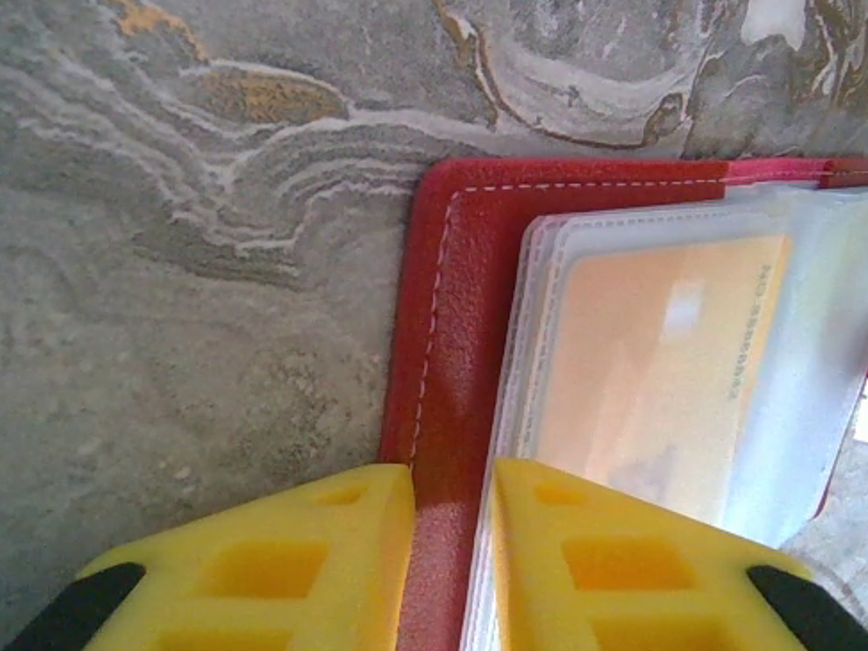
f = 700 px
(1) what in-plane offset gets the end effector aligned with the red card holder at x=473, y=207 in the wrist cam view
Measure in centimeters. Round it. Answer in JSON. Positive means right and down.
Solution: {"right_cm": 0, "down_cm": -4}
